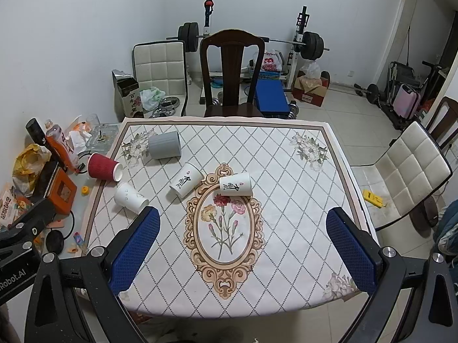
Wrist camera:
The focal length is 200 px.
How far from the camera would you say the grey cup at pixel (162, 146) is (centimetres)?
61.1 centimetres.
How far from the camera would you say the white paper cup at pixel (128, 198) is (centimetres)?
48.3 centimetres.
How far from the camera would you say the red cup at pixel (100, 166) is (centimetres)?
52.9 centimetres.
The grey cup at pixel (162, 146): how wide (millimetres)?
Around 78 millimetres across.
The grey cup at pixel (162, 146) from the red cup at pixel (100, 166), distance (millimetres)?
223 millimetres
